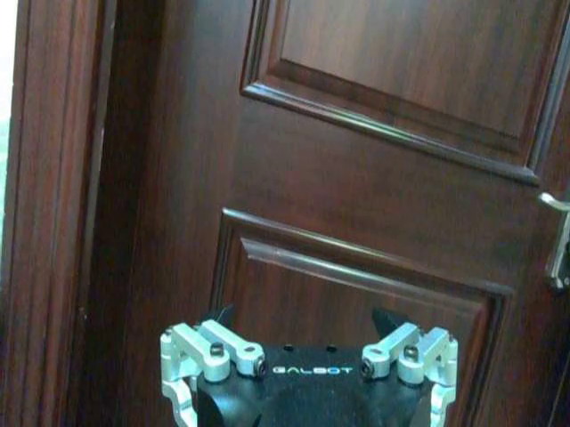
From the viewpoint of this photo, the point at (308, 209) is 0.409 meters away.
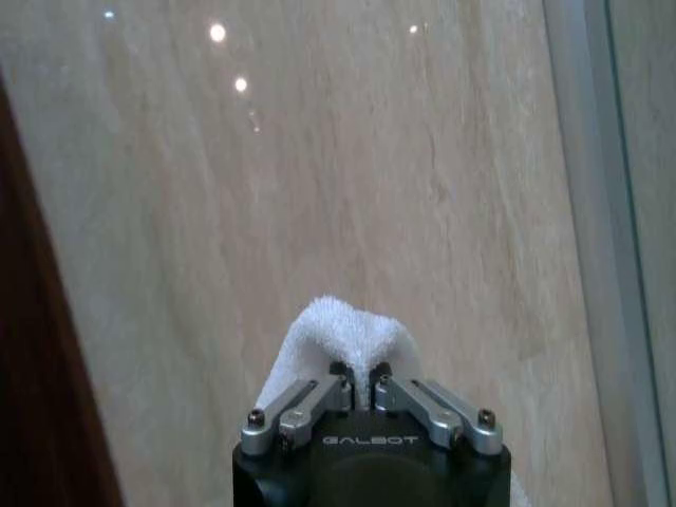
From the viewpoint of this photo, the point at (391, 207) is 0.328 meters away.
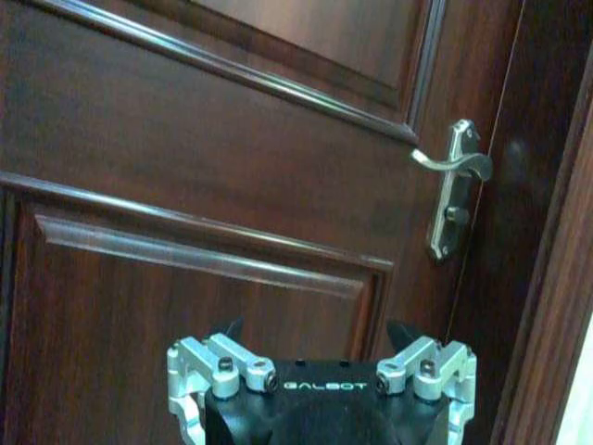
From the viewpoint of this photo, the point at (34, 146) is 0.293 meters away.
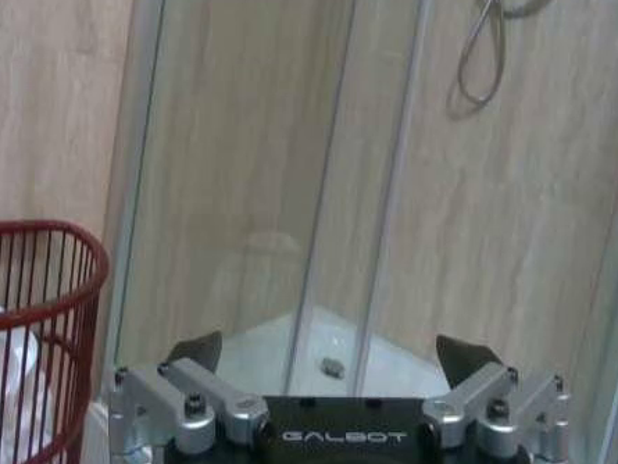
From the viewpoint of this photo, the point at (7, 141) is 0.602 meters away.
